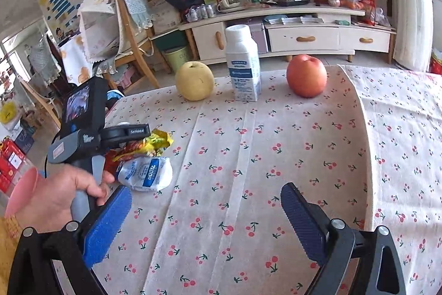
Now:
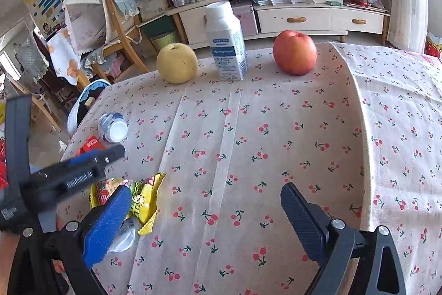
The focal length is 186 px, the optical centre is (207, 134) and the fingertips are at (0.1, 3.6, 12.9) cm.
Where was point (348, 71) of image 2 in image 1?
[355, 93]
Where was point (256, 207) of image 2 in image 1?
[269, 220]
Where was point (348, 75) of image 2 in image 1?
[355, 98]
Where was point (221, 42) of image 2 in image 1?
[240, 64]
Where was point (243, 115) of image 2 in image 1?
[258, 134]
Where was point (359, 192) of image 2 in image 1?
[363, 206]
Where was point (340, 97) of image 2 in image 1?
[348, 119]
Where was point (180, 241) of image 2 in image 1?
[197, 250]
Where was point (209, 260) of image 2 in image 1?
[224, 267]
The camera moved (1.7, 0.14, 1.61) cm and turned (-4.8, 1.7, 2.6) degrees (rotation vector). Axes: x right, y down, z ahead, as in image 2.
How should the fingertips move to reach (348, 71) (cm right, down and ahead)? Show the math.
In image 1: (355, 93)
Lens distortion: too large to triangulate
Estimated depth ≈ 21.3 cm
Right of the camera ≈ 21.7 cm
Down from the camera ≈ -9.7 cm
Offset = (right, down, depth) − fingertips = (21.7, -9.7, 21.3) − (0.1, 3.6, 12.9) = (21.6, -13.3, 8.4) cm
Would closing now pinch that exact spot? no
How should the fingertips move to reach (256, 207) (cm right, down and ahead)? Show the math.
In image 1: (269, 220)
Lens distortion: too large to triangulate
Estimated depth ≈ 17.1 cm
Right of the camera ≈ 4.9 cm
Down from the camera ≈ 7.4 cm
Offset = (right, down, depth) − fingertips = (4.9, 7.4, 17.1) − (0.1, 3.6, 12.9) = (4.8, 3.8, 4.2) cm
Would closing now pinch that exact spot? no
